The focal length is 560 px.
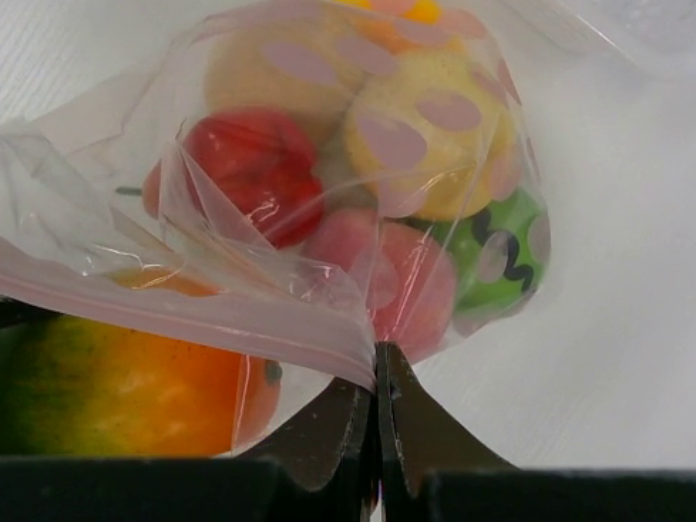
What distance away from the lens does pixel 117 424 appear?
0.15m

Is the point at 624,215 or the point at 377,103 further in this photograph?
the point at 624,215

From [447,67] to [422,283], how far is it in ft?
0.35

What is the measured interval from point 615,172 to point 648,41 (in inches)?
4.84

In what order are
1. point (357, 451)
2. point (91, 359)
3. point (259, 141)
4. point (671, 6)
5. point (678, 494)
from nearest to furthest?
point (678, 494), point (357, 451), point (91, 359), point (259, 141), point (671, 6)

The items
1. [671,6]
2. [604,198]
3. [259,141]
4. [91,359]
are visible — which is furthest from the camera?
[604,198]

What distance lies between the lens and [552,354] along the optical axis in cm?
36.6

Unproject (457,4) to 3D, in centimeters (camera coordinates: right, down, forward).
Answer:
(6.7, -15.6, 33.9)

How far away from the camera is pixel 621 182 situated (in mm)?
361

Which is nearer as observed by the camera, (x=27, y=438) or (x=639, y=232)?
(x=27, y=438)

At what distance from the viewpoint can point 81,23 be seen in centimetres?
32.0

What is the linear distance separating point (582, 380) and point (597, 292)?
0.203 feet

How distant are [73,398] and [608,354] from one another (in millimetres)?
334

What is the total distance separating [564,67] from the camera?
0.35 meters

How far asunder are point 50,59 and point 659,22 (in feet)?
1.11

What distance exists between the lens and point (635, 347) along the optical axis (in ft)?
1.22

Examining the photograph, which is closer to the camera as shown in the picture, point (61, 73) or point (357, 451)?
point (357, 451)

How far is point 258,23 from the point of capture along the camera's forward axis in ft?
1.01

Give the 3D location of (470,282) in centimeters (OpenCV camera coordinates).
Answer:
(5.9, 1.0, 26.6)

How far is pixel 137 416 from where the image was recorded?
0.506ft

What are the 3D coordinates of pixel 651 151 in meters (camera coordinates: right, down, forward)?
(0.204, -0.074, 0.361)

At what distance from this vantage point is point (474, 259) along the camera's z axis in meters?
0.26

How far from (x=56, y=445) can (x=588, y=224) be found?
1.065ft
